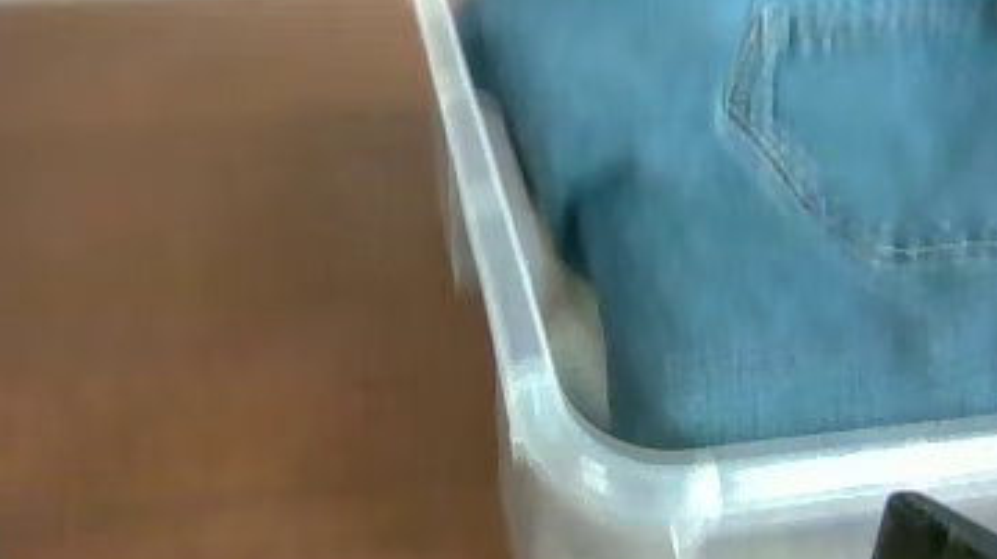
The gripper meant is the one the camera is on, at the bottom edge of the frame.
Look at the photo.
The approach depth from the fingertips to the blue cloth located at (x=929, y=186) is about 19.5 centimetres.
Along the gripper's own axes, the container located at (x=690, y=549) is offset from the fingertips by 4.9 centimetres right, 6.1 centimetres down and 5.9 centimetres forward.
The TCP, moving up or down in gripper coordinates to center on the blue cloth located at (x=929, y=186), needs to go 4.3 centimetres down.
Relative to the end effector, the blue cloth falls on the right.
